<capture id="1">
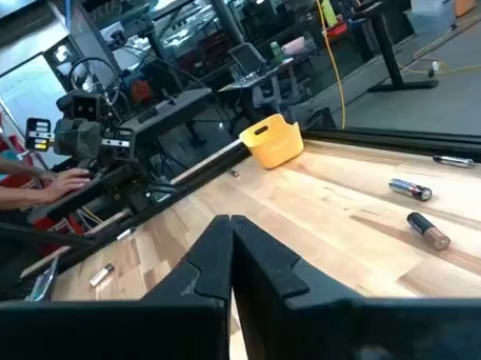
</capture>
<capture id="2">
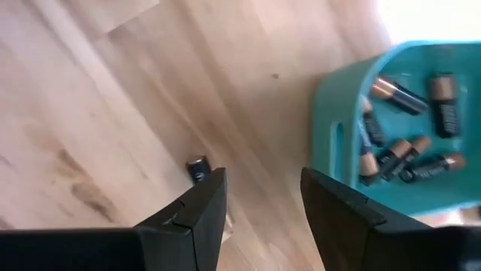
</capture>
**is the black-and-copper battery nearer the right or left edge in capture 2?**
right

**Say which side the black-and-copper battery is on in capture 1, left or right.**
right

